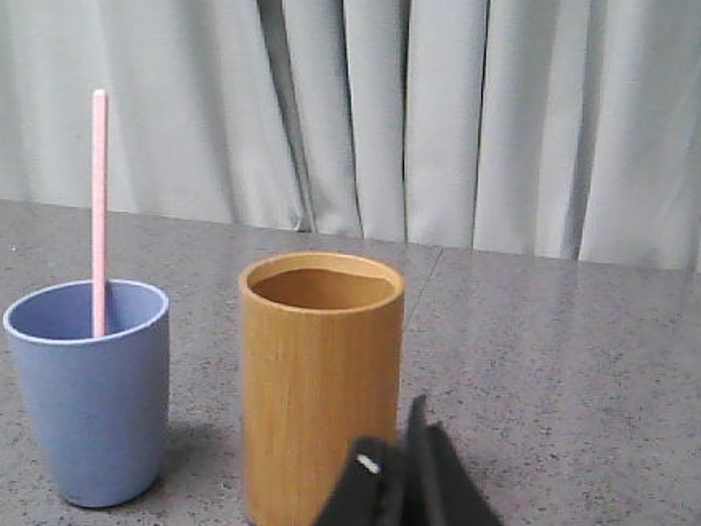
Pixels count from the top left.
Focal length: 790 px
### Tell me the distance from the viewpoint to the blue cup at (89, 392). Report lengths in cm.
Looks like 38.7cm.

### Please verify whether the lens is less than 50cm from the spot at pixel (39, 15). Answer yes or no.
No

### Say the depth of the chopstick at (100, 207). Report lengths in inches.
The depth is 17.5in.

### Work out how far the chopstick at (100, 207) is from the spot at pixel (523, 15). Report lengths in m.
That's roughly 0.448m.

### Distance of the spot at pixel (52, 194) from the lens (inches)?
Somewhere near 36.5in.

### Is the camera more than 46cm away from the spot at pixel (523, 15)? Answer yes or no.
Yes

